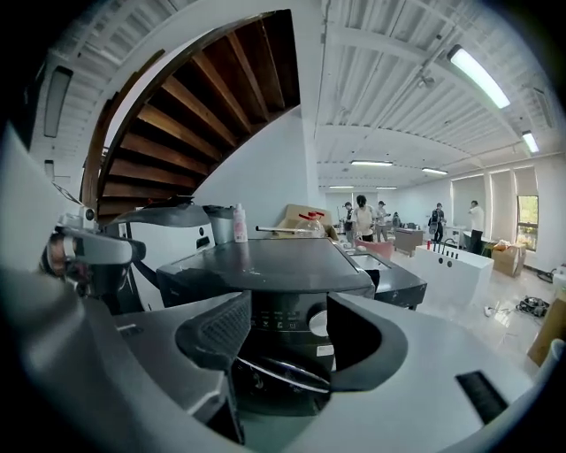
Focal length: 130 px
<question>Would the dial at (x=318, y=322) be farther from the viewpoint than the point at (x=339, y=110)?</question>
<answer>No</answer>
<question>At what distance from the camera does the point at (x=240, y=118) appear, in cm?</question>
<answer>Close to 120.3 cm.</answer>
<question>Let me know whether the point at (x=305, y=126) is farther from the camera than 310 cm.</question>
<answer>No</answer>
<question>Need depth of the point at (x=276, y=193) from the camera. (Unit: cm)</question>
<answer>169.1 cm or so.</answer>
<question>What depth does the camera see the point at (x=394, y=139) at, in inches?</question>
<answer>I'd say 83.1 in.</answer>
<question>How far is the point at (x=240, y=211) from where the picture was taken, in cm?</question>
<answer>The depth is 70.9 cm.</answer>
